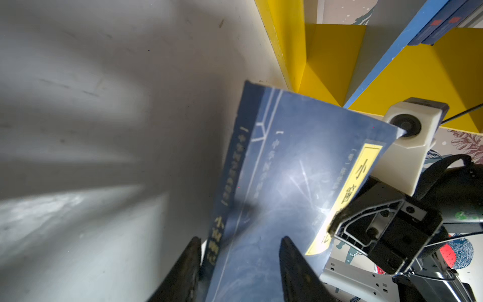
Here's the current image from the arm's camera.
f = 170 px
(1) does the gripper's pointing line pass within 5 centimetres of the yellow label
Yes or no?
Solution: No.
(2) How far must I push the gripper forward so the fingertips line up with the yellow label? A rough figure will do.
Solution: Approx. 6 centimetres.
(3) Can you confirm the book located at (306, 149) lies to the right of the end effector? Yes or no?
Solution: Yes.
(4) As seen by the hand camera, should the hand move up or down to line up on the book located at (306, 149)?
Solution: That's a move up.
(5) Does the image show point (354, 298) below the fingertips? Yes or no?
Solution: Yes.
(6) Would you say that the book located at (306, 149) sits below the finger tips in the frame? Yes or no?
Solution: No.
